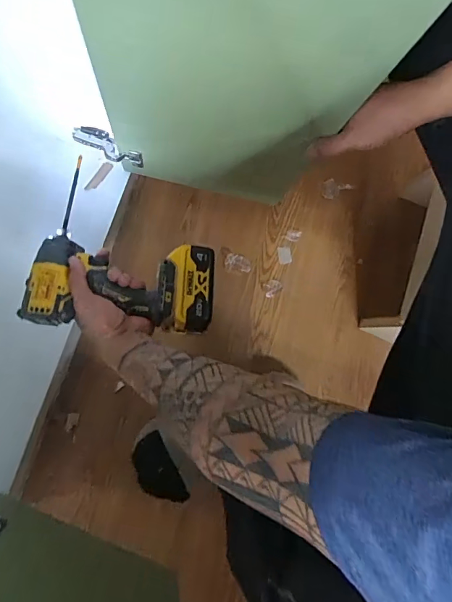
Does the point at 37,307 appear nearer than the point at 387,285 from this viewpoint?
Yes

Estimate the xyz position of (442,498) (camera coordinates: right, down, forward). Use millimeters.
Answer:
(100, 85, 236)

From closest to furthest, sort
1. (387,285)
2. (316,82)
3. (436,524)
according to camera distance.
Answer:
1. (436,524)
2. (316,82)
3. (387,285)

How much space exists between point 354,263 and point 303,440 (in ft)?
1.889

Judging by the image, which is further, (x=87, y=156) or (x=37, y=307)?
(x=87, y=156)

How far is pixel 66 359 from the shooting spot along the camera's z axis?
0.724 m

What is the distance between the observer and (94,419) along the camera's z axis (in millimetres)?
790

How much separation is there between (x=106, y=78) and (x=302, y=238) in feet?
1.686

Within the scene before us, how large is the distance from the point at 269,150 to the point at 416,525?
0.413 m

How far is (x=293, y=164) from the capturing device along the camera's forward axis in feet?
1.842

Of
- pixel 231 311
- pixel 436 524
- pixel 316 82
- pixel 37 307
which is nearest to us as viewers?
pixel 436 524

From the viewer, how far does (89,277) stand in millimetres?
548

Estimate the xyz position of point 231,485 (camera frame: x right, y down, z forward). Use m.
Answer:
(0.002, 0.131, 0.365)

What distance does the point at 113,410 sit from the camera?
81.1 centimetres

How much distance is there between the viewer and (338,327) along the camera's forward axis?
82.0 cm

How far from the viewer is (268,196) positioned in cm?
70.8

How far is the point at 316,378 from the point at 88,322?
0.439 m

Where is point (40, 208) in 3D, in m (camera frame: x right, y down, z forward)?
(-0.348, -0.177, 0.723)

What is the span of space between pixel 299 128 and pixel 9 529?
64.1 cm

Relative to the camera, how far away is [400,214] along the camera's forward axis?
880 mm

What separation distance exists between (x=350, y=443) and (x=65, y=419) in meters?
0.604

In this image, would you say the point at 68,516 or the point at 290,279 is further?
the point at 290,279

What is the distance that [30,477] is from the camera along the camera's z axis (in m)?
0.705
